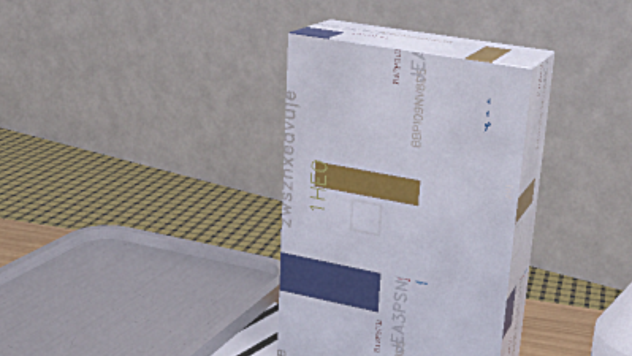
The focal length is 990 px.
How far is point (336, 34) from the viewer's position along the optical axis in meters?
0.61

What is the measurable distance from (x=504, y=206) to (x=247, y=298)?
0.828 feet

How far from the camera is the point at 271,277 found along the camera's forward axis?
2.615 feet

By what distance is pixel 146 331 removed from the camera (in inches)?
27.82

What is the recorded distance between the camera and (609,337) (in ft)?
1.55

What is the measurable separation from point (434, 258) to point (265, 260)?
22.6 cm

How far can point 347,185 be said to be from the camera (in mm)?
623

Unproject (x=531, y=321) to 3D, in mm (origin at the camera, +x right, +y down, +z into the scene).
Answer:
(164, 111, 745)

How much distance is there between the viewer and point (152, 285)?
0.78m

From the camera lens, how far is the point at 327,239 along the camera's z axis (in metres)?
0.64

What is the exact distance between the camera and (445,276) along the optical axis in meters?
0.61

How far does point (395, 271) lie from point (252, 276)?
0.20m

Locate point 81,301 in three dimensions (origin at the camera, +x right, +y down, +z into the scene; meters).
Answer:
(-0.168, 0.089, 0.749)

